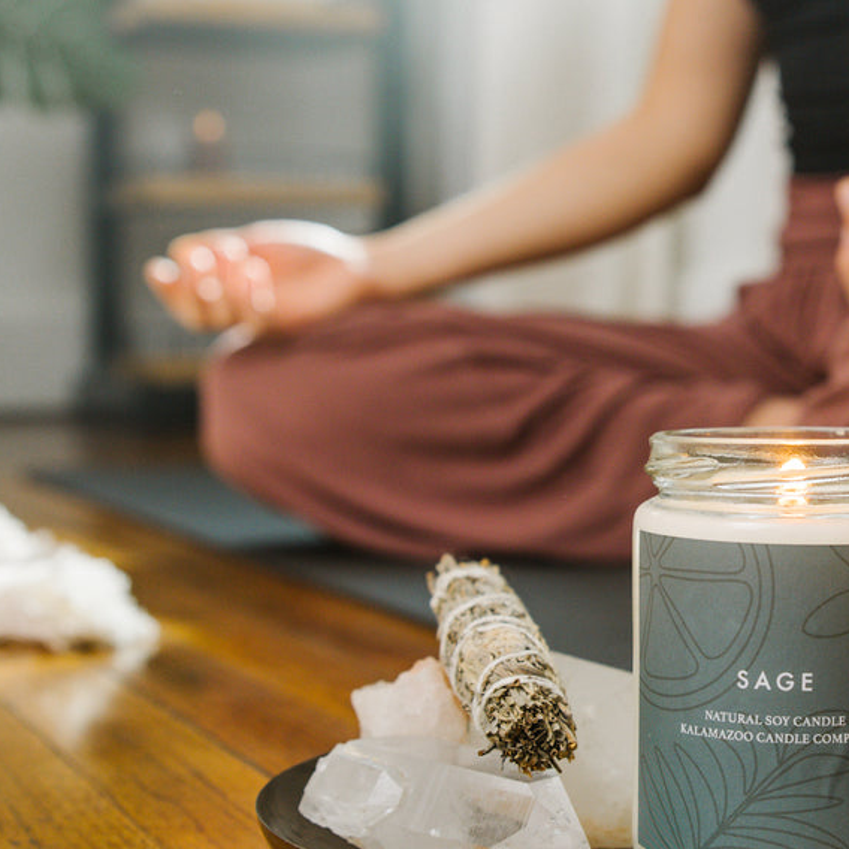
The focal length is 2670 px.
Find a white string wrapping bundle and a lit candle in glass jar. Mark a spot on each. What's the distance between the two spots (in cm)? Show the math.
White string wrapping bundle: pixel (501, 664), depth ≈ 67.8 cm
Lit candle in glass jar: pixel (791, 662), depth ≈ 65.1 cm
Offset in the image plane ≈ 7.2 cm
Depth offset = 67.8 − 65.1 = 2.7 cm
Total distance = √(offset in the image plane² + depth offset²) = √(7.2² + 2.7²) = 7.7 cm
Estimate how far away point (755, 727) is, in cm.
65.5
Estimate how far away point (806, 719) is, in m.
0.652
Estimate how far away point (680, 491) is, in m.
0.678
